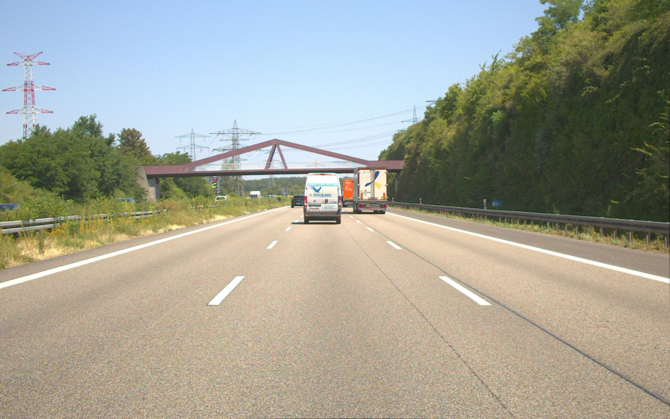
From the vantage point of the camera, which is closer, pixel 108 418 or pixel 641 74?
pixel 108 418

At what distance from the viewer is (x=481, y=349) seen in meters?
12.0

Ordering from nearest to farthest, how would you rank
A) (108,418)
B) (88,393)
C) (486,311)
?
1. (108,418)
2. (88,393)
3. (486,311)

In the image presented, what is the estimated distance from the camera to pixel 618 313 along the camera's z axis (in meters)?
15.4

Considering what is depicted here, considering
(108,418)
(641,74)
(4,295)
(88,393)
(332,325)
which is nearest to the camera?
(108,418)

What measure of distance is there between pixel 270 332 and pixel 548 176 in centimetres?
5947

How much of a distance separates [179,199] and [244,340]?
167 ft

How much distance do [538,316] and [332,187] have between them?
158ft

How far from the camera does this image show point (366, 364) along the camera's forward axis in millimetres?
10700

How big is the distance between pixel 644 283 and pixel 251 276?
6997 mm

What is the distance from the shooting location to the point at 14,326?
44.4 ft

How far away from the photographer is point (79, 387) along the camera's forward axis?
30.7ft

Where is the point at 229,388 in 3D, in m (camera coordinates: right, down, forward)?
(-0.81, 1.44, 9.45)

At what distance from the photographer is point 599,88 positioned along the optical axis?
5671cm

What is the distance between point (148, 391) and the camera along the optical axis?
921 cm

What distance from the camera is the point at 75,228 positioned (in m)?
33.7

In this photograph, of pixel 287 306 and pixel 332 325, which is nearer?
pixel 332 325

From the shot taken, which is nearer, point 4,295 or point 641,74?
point 4,295

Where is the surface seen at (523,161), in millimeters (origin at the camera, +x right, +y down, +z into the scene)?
(12613, -2869, 79165)

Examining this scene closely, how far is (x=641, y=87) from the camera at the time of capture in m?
50.8

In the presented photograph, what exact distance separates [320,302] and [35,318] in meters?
4.19

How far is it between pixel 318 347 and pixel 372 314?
346 cm

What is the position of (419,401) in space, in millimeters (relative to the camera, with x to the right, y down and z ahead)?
(643, 1448, 8881)
